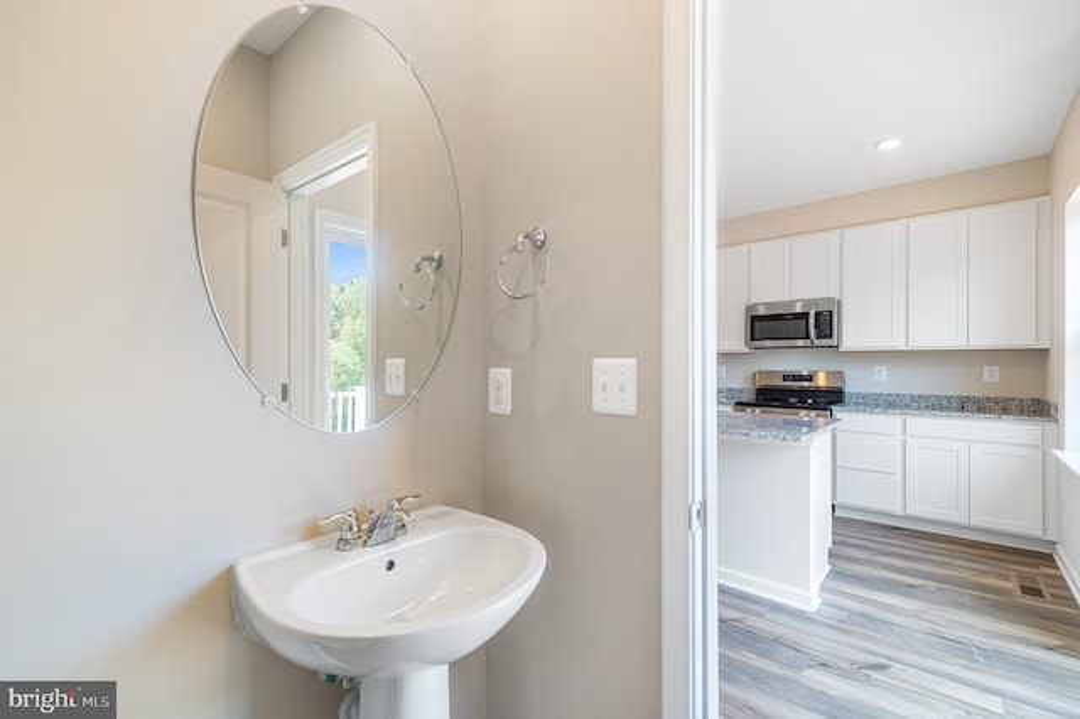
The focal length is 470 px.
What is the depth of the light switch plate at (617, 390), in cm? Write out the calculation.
Opposite edges: (614, 357), (614, 415)
True size ~ 12.8 cm
Size in the image = 415 - 357 = 58 px
Distance from the camera = focal length * true size / size in the image = 470 * 12.8 / 58 = 103.7 cm
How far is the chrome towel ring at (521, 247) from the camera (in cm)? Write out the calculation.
Opposite edges: (522, 232), (522, 300)
True size ~ 17.2 cm
Size in the image = 300 - 232 = 68 px
Distance from the camera = focal length * true size / size in the image = 470 * 17.2 / 68 = 118.9 cm
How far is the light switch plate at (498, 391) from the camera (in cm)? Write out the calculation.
Opposite edges: (499, 367), (499, 415)
True size ~ 13.3 cm
Size in the image = 415 - 367 = 48 px
Distance from the camera = focal length * true size / size in the image = 470 * 13.3 / 48 = 130.2 cm
